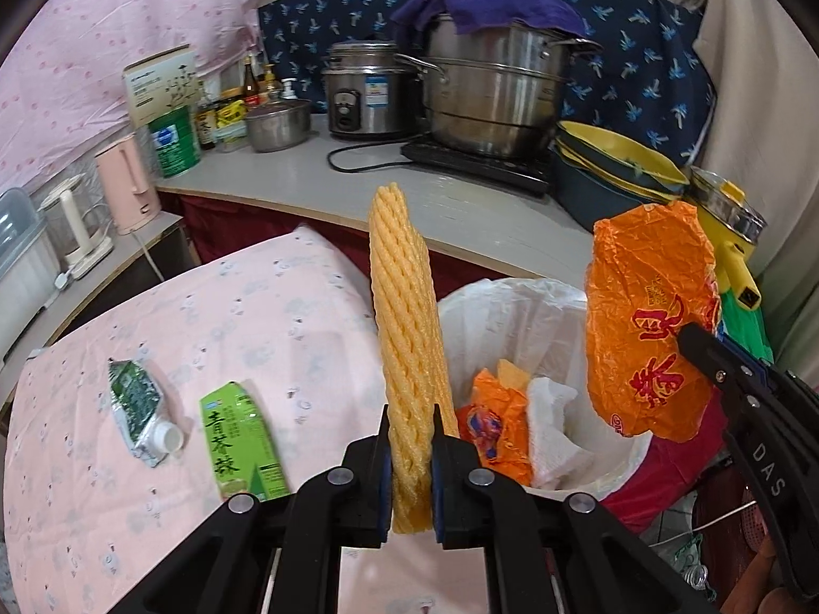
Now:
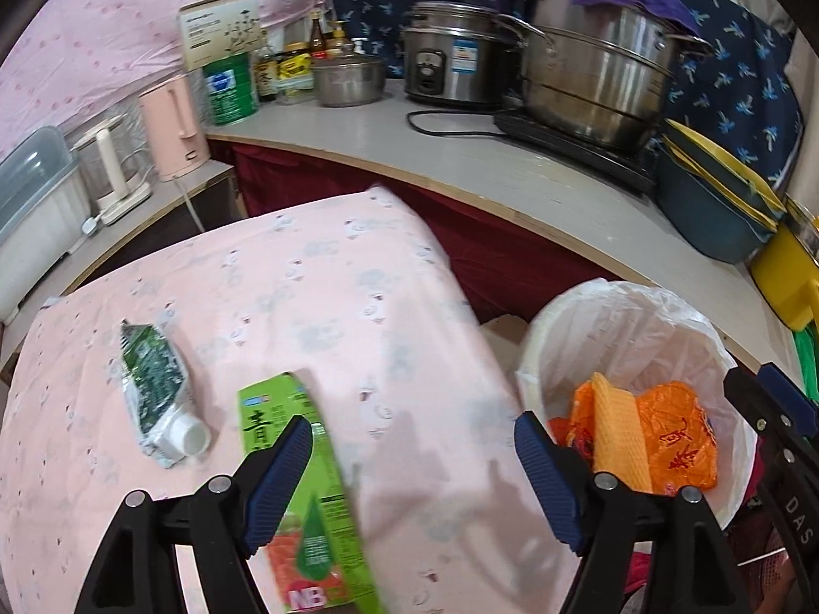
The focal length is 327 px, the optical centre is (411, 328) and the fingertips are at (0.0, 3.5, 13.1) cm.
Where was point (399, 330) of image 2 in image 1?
[315, 343]
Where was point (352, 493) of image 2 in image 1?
[284, 463]
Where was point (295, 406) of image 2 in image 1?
[239, 405]
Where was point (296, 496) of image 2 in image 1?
[243, 467]
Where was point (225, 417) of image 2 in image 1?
[193, 423]
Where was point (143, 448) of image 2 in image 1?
[133, 452]
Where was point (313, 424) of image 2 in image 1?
[253, 416]
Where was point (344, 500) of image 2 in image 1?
[278, 467]
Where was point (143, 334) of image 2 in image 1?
[125, 368]
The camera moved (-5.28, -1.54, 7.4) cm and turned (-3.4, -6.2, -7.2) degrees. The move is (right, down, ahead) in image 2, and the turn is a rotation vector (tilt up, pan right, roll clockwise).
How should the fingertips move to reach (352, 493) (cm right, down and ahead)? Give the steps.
Same point in image 1: (284, 463)
Lens distortion: large, but it has little effect on this depth
With the camera's turn undone = (284, 463) rotated by (3.4, 6.2, 7.2) degrees = (312, 423)
Parallax in y = 423 - 493 = -70 px
Pixels from centre = 423 - 328 = 95 px
Depth = (focal length · move down - pixels from centre · move ahead) / parallax = (327 · (-1.54) - 95 · 7.4) / (-70) = (-503.58 - 703) / (-70) = -1206.58 / (-70) = 17.2 cm
Right of the camera ≈ -3.4 cm
Down from the camera ≈ 9.6 cm
Offset = (right, down, depth) - fingertips = (-3.4, 9.6, 17.2) - (0.0, 3.5, 13.1) = (-3.4, 6.1, 4.1) cm
Between the fingers? no
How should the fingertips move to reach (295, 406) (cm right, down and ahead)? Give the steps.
Same point in image 1: (239, 405)
Lens distortion: too large to triangulate
Depth ≈ 19.3 cm
Right of the camera ≈ -7.3 cm
Down from the camera ≈ 4.9 cm
Offset = (right, down, depth) - fingertips = (-7.3, 4.9, 19.3) - (0.0, 3.5, 13.1) = (-7.3, 1.4, 6.2) cm
Between the fingers? no
